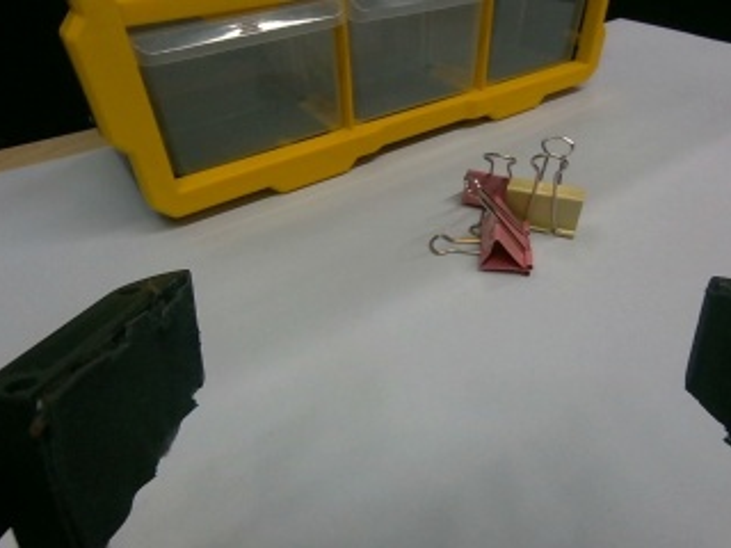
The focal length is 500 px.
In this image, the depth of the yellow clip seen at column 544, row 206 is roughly 27 cm.
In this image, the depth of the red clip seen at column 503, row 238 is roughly 25 cm.
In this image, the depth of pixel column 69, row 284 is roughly 27 cm.
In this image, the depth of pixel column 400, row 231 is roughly 29 cm.
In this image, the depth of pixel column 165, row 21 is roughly 24 cm.
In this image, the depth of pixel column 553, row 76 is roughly 41 cm.
